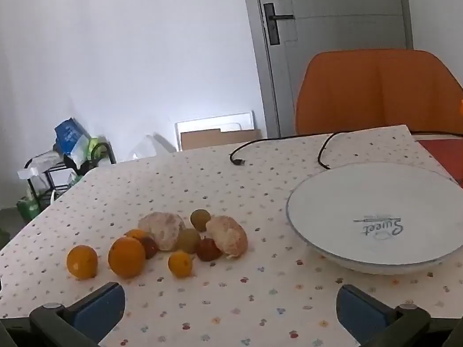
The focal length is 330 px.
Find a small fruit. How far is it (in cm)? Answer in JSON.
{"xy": [180, 261], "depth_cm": 32.5}
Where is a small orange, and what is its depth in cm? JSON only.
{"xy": [126, 254], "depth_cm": 33.2}
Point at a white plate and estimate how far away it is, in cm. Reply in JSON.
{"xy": [378, 218], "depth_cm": 34.7}
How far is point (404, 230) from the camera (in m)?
0.318
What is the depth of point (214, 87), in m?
1.773
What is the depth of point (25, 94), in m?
1.909
